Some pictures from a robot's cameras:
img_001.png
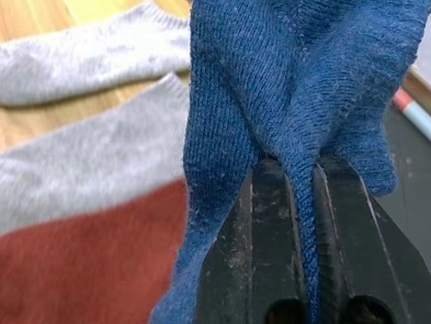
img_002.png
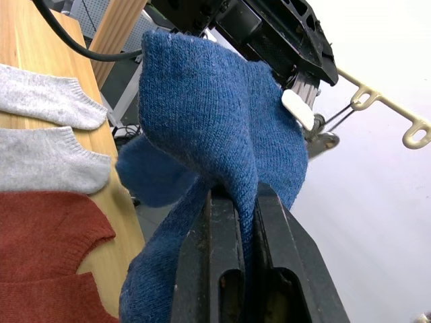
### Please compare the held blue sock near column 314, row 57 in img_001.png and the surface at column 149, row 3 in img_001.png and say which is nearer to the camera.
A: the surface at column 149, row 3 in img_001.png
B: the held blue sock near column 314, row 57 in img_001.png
B

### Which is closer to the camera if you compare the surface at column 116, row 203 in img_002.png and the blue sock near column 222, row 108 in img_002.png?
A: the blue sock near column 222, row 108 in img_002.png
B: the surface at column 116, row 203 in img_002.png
A

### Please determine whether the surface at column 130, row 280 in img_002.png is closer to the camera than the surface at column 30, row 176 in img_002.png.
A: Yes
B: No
A

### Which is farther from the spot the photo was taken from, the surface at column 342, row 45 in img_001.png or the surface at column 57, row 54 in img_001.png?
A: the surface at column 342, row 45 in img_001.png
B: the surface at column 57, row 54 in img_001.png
B

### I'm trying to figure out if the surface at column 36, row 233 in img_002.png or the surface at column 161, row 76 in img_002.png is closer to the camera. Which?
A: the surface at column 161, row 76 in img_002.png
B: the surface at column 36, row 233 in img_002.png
A

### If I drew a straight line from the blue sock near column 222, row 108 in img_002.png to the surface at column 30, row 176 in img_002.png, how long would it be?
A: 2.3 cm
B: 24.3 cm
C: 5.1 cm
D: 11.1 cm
B

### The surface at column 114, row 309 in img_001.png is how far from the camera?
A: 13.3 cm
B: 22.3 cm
B

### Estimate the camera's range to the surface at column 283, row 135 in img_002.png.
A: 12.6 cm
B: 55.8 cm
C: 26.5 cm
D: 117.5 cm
A

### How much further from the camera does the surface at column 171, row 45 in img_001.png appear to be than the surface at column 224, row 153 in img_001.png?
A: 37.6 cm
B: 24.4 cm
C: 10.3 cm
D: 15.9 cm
B

